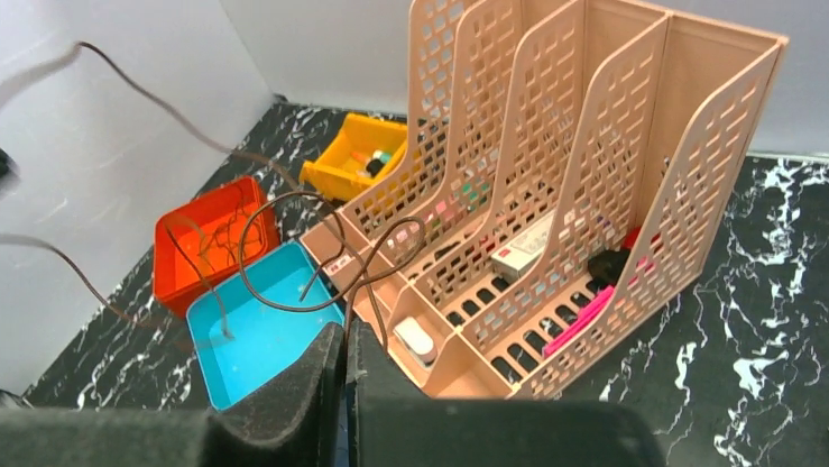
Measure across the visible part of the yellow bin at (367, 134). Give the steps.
Physical size ≈ 14.5 cm
Edges: (324, 194), (388, 121)
Size in the image = sqrt((388 - 324)^2 + (194 - 121)^2) = 97 px
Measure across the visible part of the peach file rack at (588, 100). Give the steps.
Physical size ≈ 35.6 cm
Edges: (407, 148), (708, 251)
Size in the image = sqrt((708 - 407)^2 + (251 - 148)^2) = 318 px
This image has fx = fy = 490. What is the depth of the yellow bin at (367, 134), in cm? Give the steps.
Distance from the camera = focal length * physical size / size in the image = 490 * 14.5 / 97 = 73.2 cm
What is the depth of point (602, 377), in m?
0.495
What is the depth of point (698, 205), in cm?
40.3
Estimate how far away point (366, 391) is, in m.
0.086
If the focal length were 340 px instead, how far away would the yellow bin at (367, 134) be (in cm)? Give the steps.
Distance from the camera = focal length * physical size / size in the image = 340 * 14.5 / 97 = 50.8 cm
